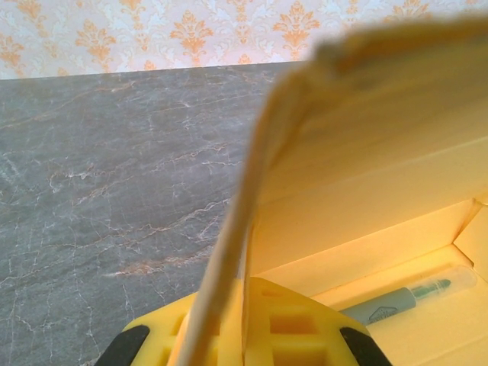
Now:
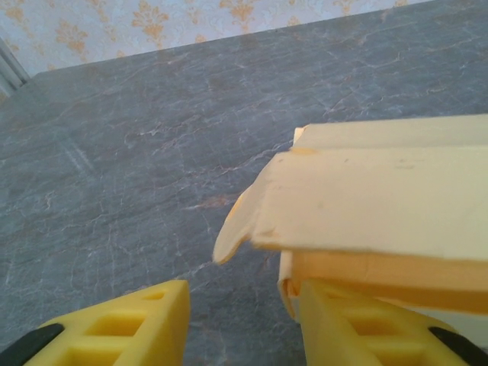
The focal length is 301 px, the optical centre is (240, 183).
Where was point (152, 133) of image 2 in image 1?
[82, 177]
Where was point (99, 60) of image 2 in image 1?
[37, 75]
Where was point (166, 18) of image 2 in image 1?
[113, 41]
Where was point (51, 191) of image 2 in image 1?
out of view
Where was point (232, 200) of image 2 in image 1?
[155, 269]
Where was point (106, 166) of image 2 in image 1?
[24, 213]
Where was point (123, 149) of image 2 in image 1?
[46, 193]
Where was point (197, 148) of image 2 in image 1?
[128, 200]
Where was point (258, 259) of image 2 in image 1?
hidden
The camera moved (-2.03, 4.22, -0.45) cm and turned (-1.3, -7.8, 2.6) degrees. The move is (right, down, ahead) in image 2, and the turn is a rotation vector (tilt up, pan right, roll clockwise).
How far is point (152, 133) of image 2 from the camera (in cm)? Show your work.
Match in image 1: (82, 177)
Lens distortion: small
Corrected for the turn = (82, 177) rotated by (1.3, 7.8, -2.6) degrees = (131, 177)
Parallax in y = 177 − 133 = 44 px
Pixels from centre = 177 − 183 = -6 px
Depth = (focal length × move down − pixels from centre × move ahead) / parallax = (301 × 4.22 − (-6) × (-0.45)) / 44 = (1270.22 − 2.7) / 44 = 1267.52 / 44 = 28.8 cm
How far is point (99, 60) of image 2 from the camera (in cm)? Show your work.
Match in image 1: (37, 75)
Lens distortion: small
Corrected for the turn = (37, 75) rotated by (1.3, 7.8, -2.6) degrees = (86, 84)
Parallax in y = 84 − 60 = 24 px
Pixels from centre = 84 − 183 = -99 px
Depth = (focal length × move down − pixels from centre × move ahead) / parallax = (301 × 4.22 − (-99) × (-0.45)) / 24 = (1270.22 − 44.55) / 24 = 1225.67 / 24 = 51.1 cm
